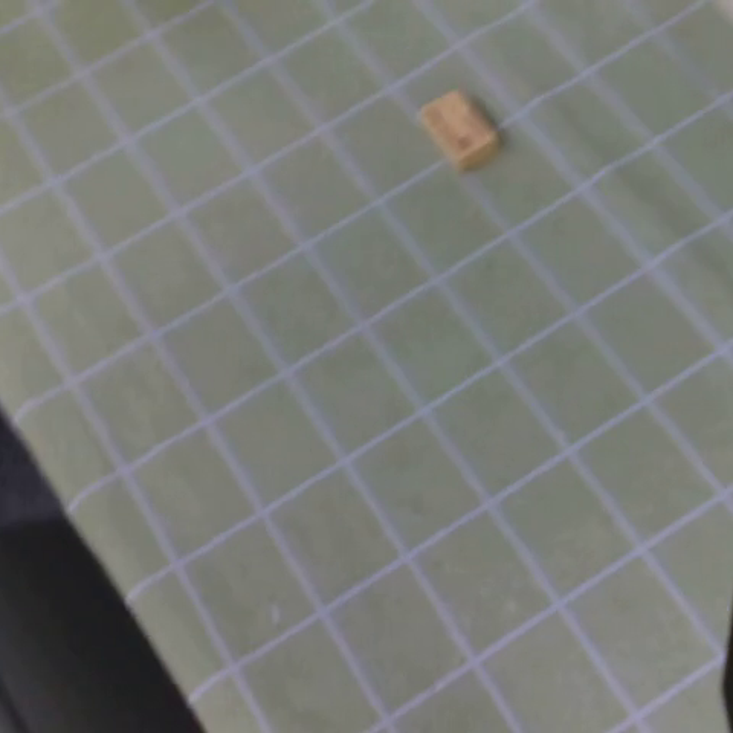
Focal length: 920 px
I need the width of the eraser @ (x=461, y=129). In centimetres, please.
2.8 cm
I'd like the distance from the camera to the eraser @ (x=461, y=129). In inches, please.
16.7 in
